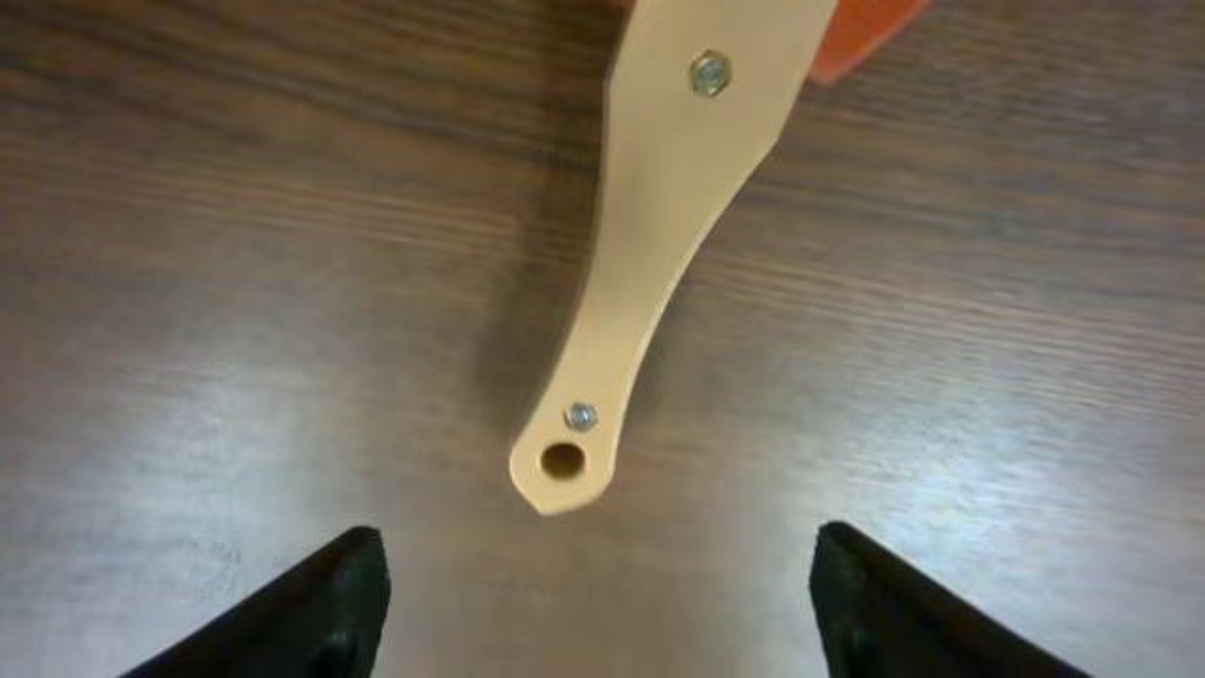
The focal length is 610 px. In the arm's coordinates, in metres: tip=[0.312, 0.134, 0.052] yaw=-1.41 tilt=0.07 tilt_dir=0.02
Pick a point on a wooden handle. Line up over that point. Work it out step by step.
Wooden handle: at (708, 68)
Going straight down, the gripper lands at: (598, 411)
Error right in the image ≈ 0.019 m
Error up in the image ≈ 0.072 m
Image right, in the arm's axes = (cos(yaw), sin(yaw)) = (cos(-1.41), sin(-1.41)) = (0.160, -0.987)
Image up, in the arm's axes = (-sin(yaw), cos(yaw)) = (0.987, 0.160)
Move = error right × image right + error up × image up = 0.019 × (0.160, -0.987) + 0.072 × (0.987, 0.160) = (0.074, -0.007) m
Goal = tip + move = (0.312, 0.134) + (0.074, -0.007) = (0.386, 0.127) m
Distance to move = √(0.074² + (-0.007)²) = 0.074 m
Lined up already (within 0.02 m)? 0.074 ≥ 0.02, so no
